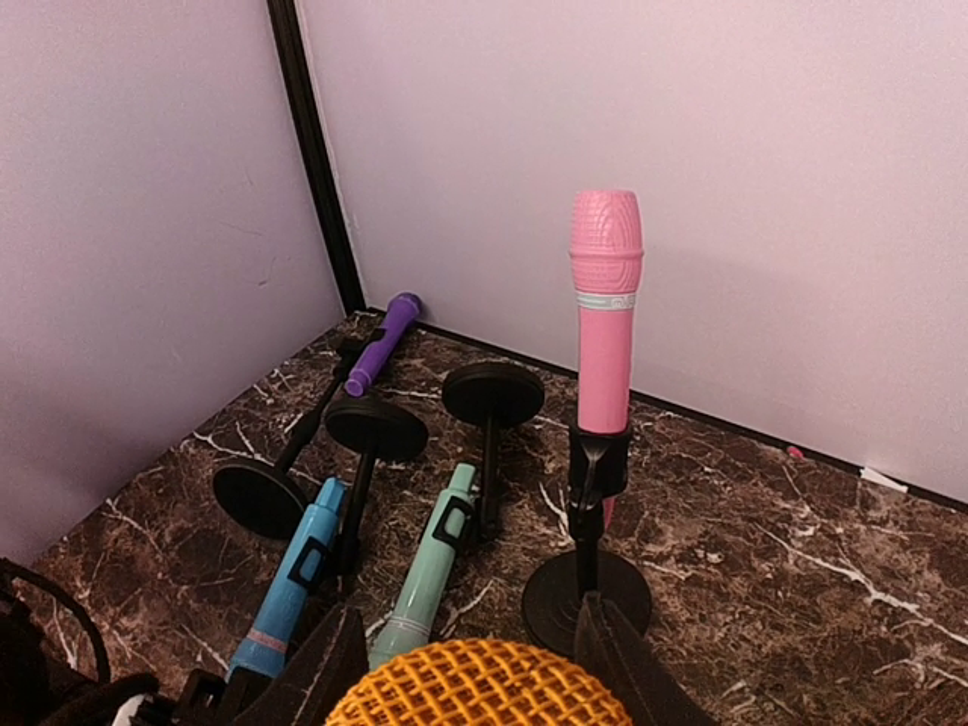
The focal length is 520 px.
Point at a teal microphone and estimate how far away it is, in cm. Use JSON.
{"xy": [404, 631], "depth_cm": 37.2}
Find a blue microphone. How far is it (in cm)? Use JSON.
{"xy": [260, 654], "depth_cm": 35.8}
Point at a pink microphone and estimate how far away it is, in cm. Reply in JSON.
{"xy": [607, 227], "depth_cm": 27.6}
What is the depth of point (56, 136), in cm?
43.8
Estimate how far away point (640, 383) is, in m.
0.634
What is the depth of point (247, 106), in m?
0.643
